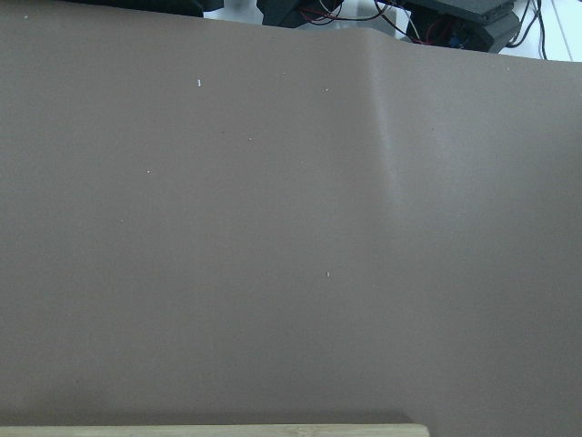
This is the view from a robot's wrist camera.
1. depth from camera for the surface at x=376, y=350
Looks like 0.309 metres.
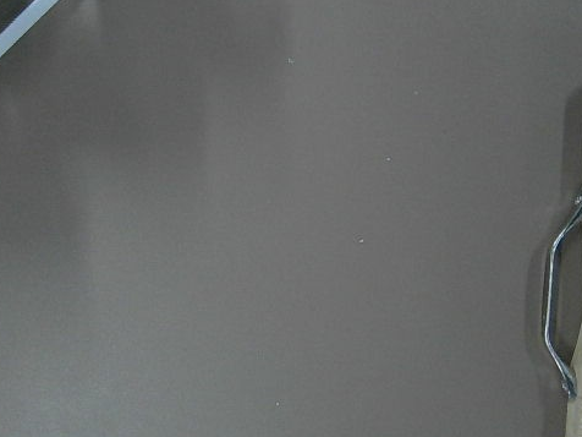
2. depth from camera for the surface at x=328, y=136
Looks like 0.327 metres.
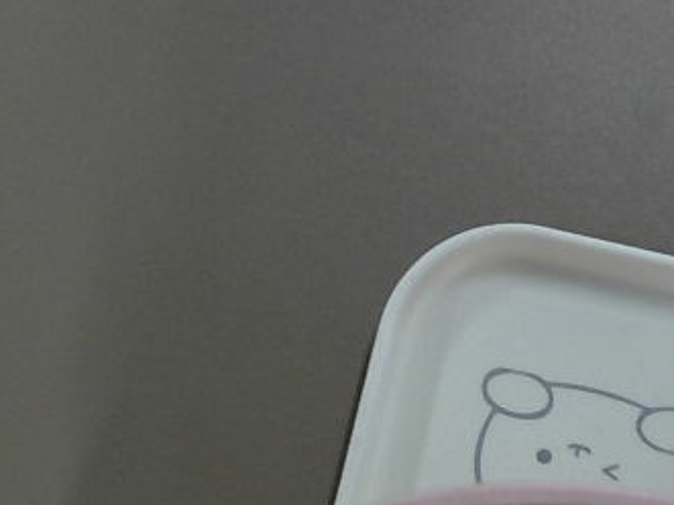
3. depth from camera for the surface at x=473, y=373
Looks like 0.245 metres.
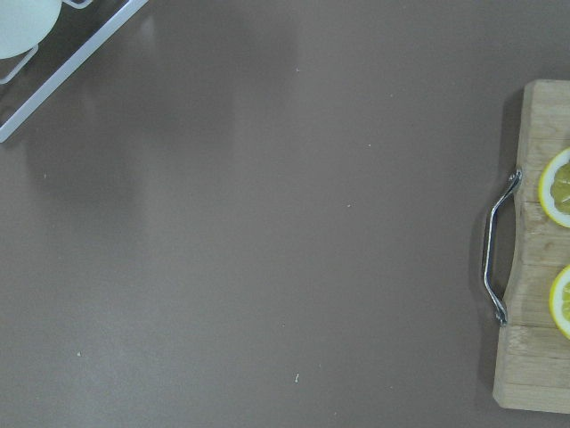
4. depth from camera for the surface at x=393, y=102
Looks like 0.311 metres.
